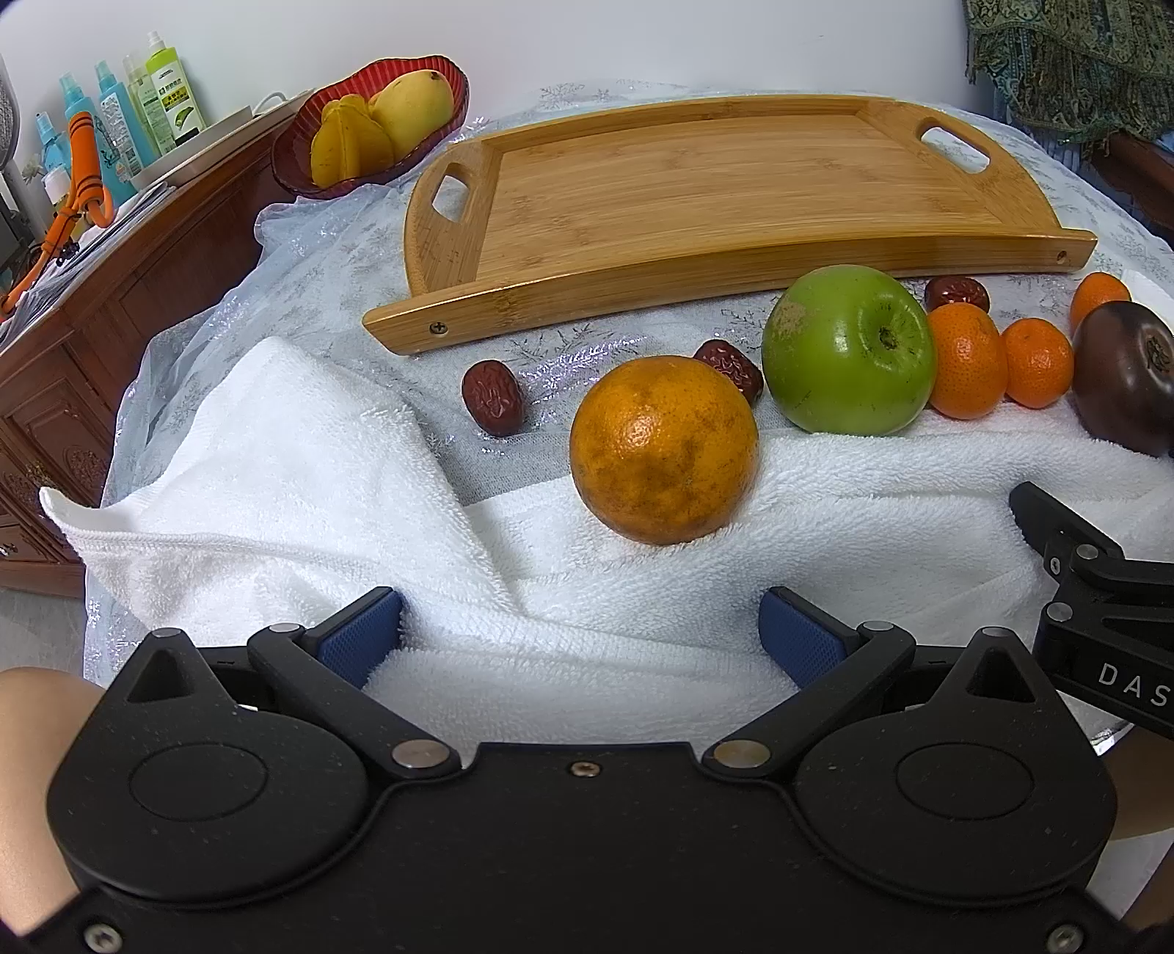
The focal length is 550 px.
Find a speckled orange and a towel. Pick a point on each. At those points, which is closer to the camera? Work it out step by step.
Speckled orange: at (666, 435), depth ≈ 13.2 cm
Towel: at (303, 492), depth ≈ 16.9 cm
Depths: 13.2 < 16.9
Closer to the camera: speckled orange
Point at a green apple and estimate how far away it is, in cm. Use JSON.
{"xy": [850, 359], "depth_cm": 14.2}
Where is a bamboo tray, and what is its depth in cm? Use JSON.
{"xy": [617, 210], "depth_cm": 27.5}
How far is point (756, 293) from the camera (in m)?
0.222
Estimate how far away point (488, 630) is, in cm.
13.3
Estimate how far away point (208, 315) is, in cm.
34.9
